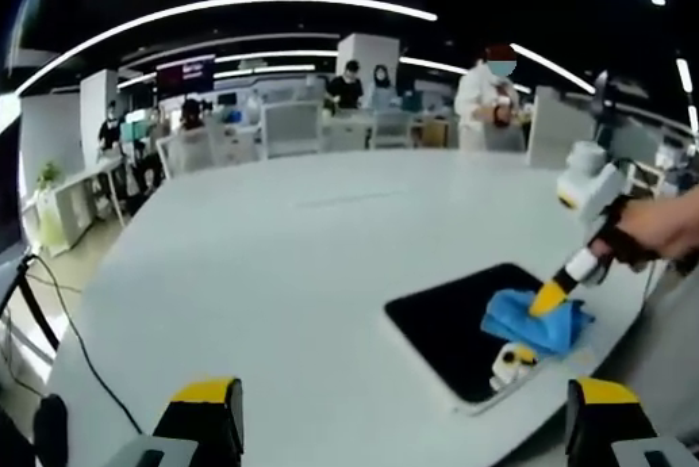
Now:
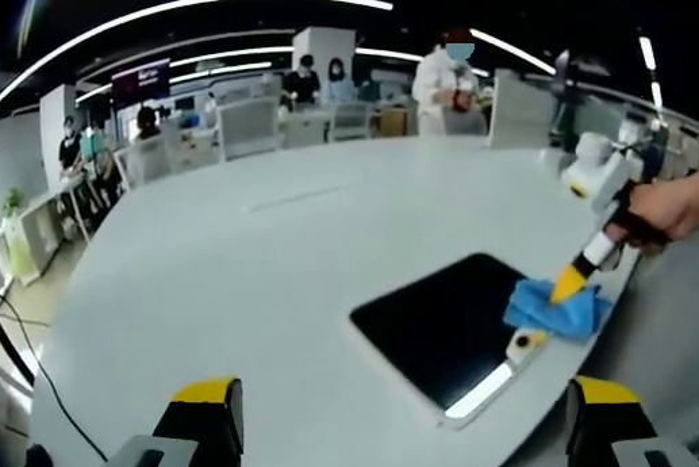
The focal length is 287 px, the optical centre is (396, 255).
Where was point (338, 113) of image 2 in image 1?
[380, 120]
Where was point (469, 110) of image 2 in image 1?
[509, 125]
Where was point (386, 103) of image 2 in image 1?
[427, 114]
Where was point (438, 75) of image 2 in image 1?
[480, 90]
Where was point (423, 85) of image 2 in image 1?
[465, 100]
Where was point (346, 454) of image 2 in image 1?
[366, 429]
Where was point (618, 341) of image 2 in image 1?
[631, 356]
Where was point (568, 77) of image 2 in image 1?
[606, 98]
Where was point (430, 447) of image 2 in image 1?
[444, 430]
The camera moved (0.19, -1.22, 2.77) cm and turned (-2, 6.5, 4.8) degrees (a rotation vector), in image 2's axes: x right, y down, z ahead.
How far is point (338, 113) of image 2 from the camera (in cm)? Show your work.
In image 1: (380, 120)
Lens distortion: too large to triangulate
Depth: about 295.1 cm
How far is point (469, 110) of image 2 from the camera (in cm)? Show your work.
In image 1: (509, 125)
Lens distortion: too large to triangulate
Depth: about 168.4 cm
